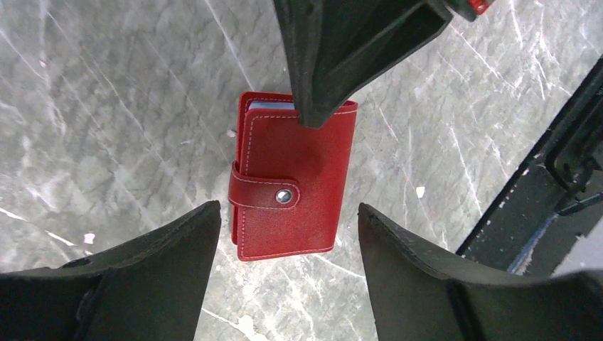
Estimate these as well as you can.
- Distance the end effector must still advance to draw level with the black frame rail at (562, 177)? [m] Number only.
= 0.100
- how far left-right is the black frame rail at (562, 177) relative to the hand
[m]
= right by 0.255
